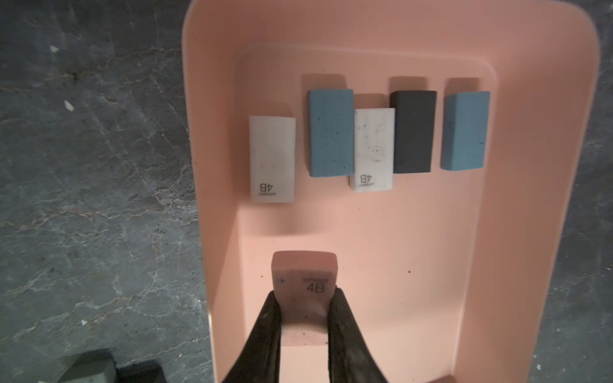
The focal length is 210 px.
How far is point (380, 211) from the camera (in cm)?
13.6
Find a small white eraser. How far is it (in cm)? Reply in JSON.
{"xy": [271, 131], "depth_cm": 11.1}
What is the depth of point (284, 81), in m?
0.12
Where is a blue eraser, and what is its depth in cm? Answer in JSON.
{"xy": [330, 102], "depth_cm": 11.2}
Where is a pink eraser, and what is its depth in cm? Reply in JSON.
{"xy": [305, 272], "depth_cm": 7.7}
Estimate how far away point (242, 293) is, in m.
0.13
